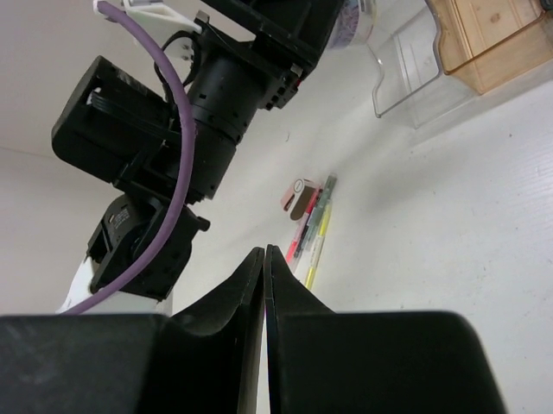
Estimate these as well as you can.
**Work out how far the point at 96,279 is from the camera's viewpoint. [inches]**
Approx. 9.6 inches

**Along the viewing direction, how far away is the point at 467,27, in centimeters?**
Approx. 36.9 centimeters

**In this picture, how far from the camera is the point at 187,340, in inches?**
Approx. 1.5 inches

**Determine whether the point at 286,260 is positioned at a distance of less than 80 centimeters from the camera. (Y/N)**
Y

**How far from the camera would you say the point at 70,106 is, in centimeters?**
Approx. 21.2 centimeters

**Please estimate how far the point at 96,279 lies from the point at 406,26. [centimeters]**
Approx. 45.5 centimeters

